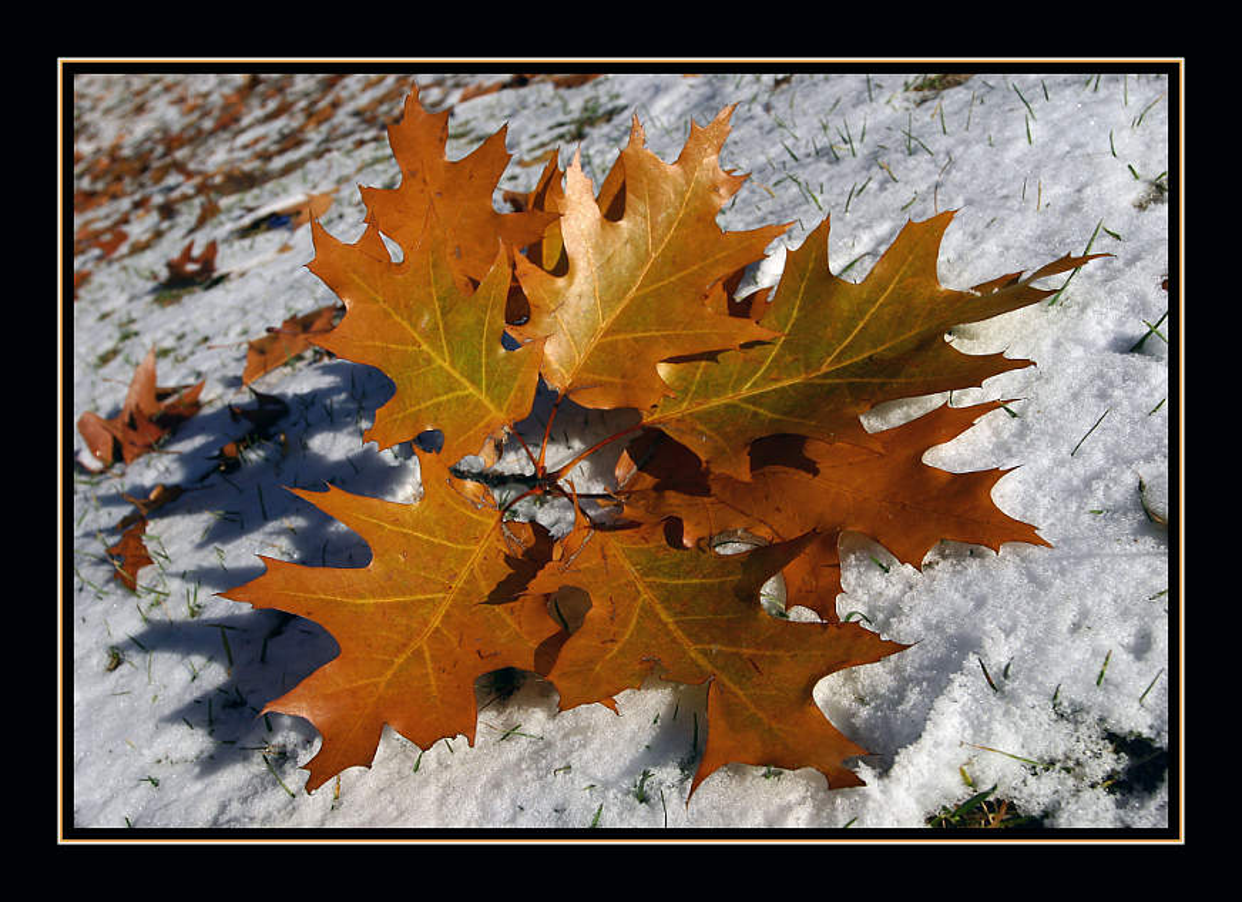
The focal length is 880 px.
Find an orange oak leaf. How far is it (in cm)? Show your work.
Position in the image: (841, 348)
Opposite edges: (653, 425), (1101, 254)
Size in the image = √((1101 − 653)² + (425 − 254)²) = 480 px
Actual size ≈ 16.7 cm
Depth = focal length × actual size ÷ size in the image = 880 × 16.7 ÷ 480 = 30.6 cm
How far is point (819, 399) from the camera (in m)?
0.30
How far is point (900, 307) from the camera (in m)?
0.30
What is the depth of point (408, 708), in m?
0.28
